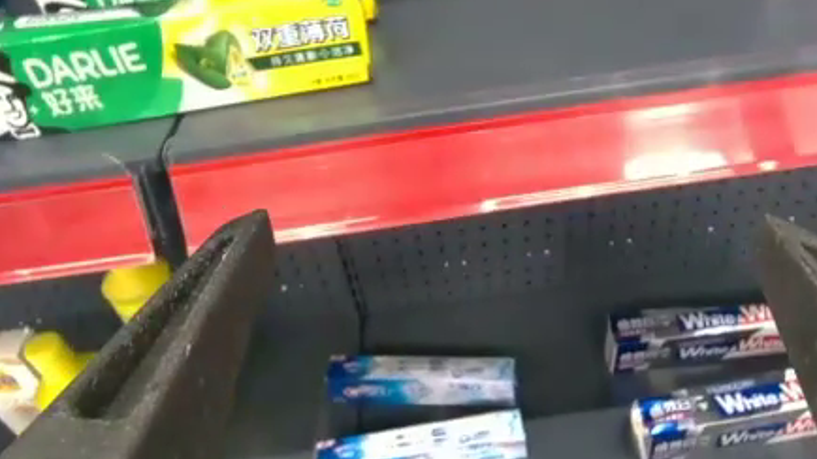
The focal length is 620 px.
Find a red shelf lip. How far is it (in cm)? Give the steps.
Location: (795, 121)
Edges: (617, 100), (630, 190)
Span in pixels = sqrt((630 - 617)**2 + (190 - 100)**2) = 91 px
Real span ~ 4.0 cm
Distance from the camera = focal length * real span / span in pixels = 620 * 4.0 / 91 = 27.3 cm
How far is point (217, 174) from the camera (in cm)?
26.7
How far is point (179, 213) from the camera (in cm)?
26.8
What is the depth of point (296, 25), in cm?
28.5
